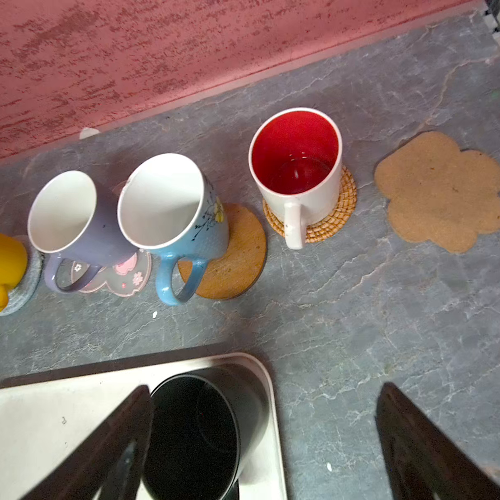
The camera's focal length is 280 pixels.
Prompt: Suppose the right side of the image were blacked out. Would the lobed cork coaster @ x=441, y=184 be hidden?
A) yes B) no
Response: A)

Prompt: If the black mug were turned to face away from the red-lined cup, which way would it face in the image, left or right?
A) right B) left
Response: B)

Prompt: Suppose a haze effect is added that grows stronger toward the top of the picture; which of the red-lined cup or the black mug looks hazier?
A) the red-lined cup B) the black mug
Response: A)

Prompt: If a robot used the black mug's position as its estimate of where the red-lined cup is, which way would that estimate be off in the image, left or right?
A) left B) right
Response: A)

